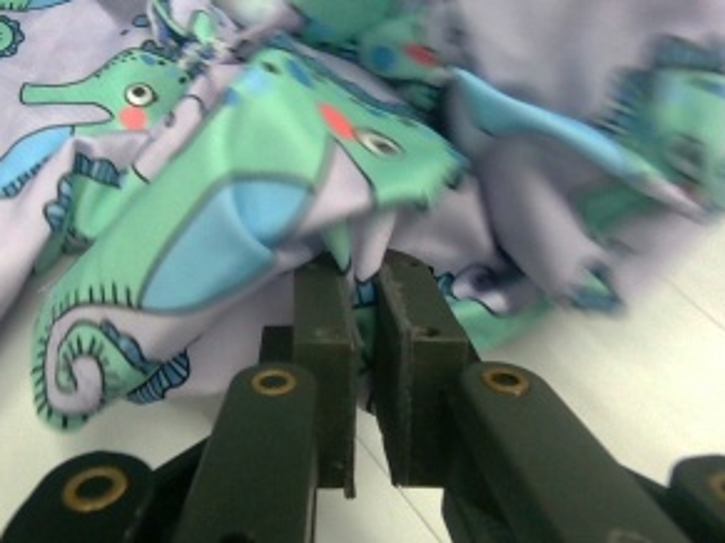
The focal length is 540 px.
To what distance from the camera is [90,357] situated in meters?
0.088

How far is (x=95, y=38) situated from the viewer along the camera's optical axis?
17.8 cm

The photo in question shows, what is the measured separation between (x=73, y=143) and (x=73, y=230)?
2.2 cm

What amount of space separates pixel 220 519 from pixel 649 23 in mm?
101

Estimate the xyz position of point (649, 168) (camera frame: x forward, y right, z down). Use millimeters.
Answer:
(98, 49, -18)

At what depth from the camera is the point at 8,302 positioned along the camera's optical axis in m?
0.124

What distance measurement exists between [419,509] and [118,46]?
17.1 cm

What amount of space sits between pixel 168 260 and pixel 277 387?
3.1cm

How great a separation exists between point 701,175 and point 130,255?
0.330ft

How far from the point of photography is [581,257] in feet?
0.344

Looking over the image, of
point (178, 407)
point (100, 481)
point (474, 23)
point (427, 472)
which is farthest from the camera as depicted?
point (178, 407)

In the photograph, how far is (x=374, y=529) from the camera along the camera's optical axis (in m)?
0.128

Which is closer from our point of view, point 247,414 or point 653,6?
point 247,414

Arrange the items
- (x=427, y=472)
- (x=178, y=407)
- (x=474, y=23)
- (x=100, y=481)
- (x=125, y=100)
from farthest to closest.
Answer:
(x=125, y=100), (x=178, y=407), (x=474, y=23), (x=427, y=472), (x=100, y=481)

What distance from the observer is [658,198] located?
10.1 cm

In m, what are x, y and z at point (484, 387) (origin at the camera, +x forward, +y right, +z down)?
(0.071, 0.015, 0.015)

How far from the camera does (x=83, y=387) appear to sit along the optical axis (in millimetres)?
90

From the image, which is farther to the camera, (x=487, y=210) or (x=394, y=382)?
(x=487, y=210)

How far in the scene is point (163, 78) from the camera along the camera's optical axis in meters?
0.171

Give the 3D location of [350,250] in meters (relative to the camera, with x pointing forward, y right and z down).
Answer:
(0.096, -0.002, -0.004)

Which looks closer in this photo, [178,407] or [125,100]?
[178,407]

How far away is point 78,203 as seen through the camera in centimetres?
13.0

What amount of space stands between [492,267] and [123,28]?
5.94 inches
